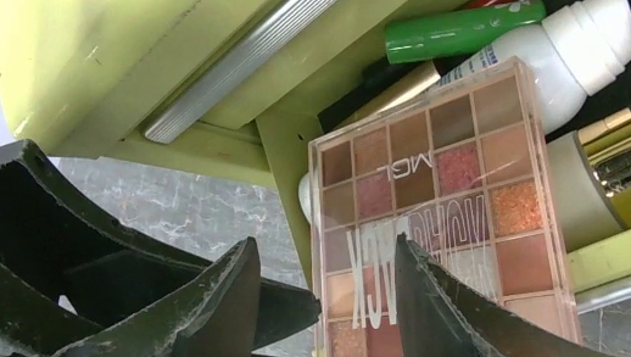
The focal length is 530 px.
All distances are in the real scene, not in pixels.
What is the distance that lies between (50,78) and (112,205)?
34.9cm

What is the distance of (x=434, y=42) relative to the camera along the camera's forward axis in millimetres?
232

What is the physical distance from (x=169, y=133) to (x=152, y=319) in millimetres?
137

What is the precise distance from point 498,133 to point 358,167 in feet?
0.205

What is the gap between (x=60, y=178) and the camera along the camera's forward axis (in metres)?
0.169

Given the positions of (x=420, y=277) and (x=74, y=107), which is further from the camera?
(x=74, y=107)

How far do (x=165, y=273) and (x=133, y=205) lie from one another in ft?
1.064

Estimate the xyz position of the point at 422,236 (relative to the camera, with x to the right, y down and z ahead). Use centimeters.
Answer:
(4.0, 2.2, 19.6)

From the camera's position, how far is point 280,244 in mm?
346

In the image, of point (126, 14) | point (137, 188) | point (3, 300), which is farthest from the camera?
point (137, 188)

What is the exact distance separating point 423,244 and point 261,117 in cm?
11.4

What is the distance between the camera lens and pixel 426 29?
9.14 inches

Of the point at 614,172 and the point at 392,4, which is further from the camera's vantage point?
the point at 392,4

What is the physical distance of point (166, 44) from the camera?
0.161 meters

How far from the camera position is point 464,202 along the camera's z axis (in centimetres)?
18.7

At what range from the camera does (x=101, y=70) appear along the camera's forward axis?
16.7 cm

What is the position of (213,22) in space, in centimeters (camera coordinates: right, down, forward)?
(-3.0, -4.6, 15.9)

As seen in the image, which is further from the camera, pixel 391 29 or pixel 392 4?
pixel 391 29

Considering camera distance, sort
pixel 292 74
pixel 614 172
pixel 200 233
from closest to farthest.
1. pixel 614 172
2. pixel 292 74
3. pixel 200 233

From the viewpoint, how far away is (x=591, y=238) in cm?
17.6

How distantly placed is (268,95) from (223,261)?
128 mm

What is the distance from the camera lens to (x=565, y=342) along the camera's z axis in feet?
0.249

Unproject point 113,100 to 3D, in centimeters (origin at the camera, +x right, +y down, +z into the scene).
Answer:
(-6.8, -2.6, 18.0)
